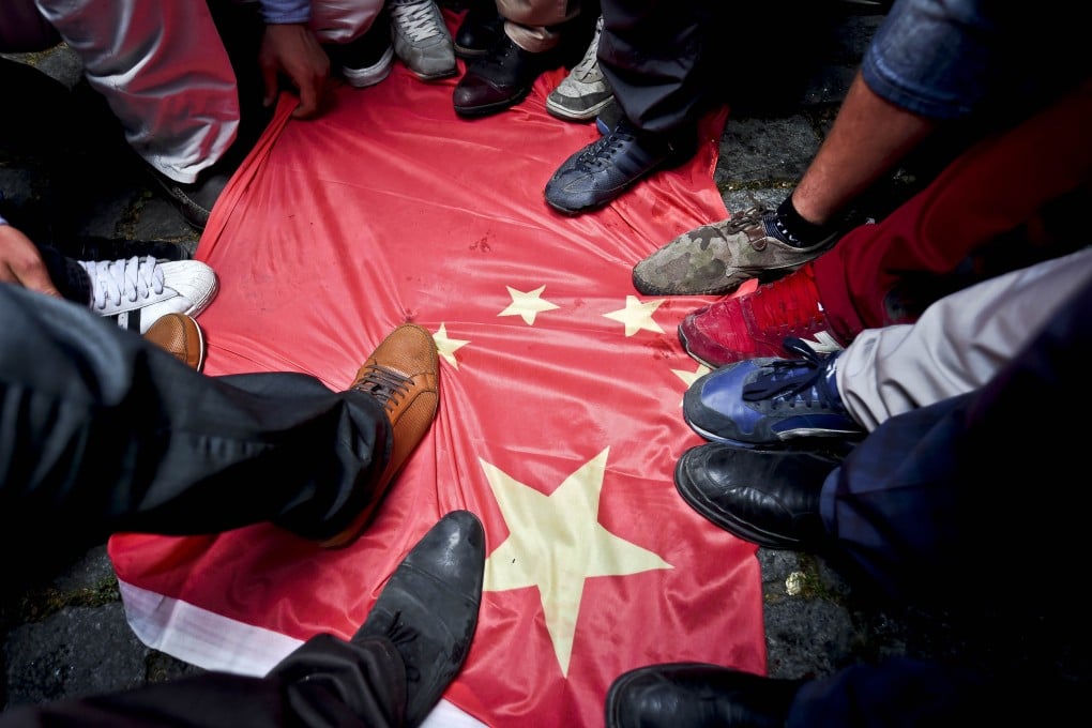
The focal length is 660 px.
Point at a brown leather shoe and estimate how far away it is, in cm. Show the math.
Position in the image: (400, 402)
Endpoints: (350, 542), (419, 328)
Size in the image = √((419 - 350)² + (542 - 328)²) = 225 px
Physical size ≈ 30.0 cm
Depth = focal length × physical size / size in the image = 660 × 30.0 / 225 = 88.0 cm
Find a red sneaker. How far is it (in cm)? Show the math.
Position in the image: (760, 323)
Endpoints: (681, 340), (821, 305)
Size in the image = √((821 - 681)² + (340 - 305)²) = 144 px
Physical size ≈ 19.2 cm
Depth = focal length × physical size / size in the image = 660 × 19.2 / 144 = 88.0 cm
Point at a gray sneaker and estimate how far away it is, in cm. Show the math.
Position in the image: (723, 258)
Endpoints: (634, 277), (838, 231)
Size in the image = √((838 - 634)² + (277 - 231)²) = 209 px
Physical size ≈ 29.9 cm
Depth = focal length × physical size / size in the image = 660 × 29.9 / 209 = 94.4 cm
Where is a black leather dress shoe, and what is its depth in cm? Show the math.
Position in the image: (758, 493)
Endpoints: (675, 468), (817, 510)
Size in the image = √((817 - 675)² + (510 - 468)²) = 148 px
Physical size ≈ 17.6 cm
Depth = focal length × physical size / size in the image = 660 × 17.6 / 148 = 78.5 cm
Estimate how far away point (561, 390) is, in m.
0.91
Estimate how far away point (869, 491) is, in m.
0.63
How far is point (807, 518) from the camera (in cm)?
75.5
